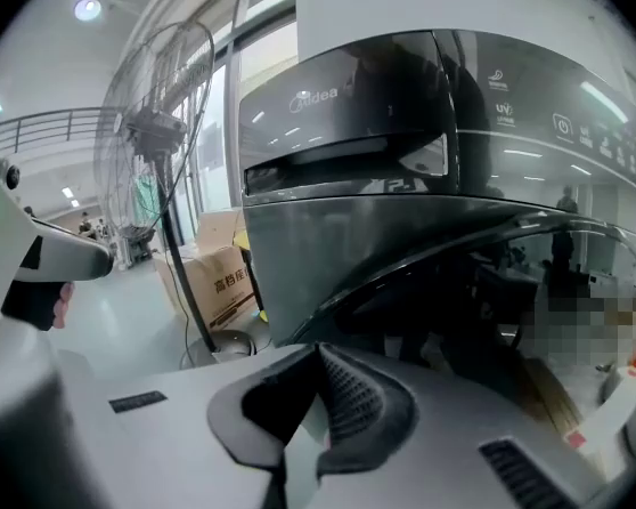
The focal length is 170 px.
**The surface at (x=327, y=98): less than 21 centimetres from camera? (Y/N)**
Y.

**Is the surface at (x=210, y=167) at less than 400 centimetres from the camera? (Y/N)**
Y.

**Nearer to camera: the surface at (x=358, y=115), or the surface at (x=164, y=326)?**
surface at (x=358, y=115)

